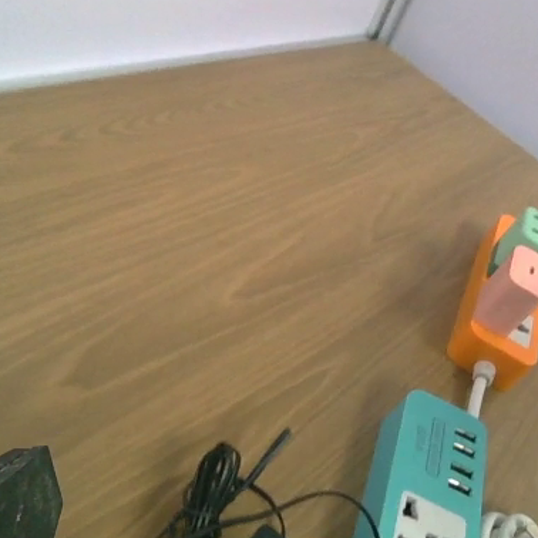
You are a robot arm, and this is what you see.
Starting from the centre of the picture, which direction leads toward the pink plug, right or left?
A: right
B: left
A
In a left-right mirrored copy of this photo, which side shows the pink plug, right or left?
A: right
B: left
B
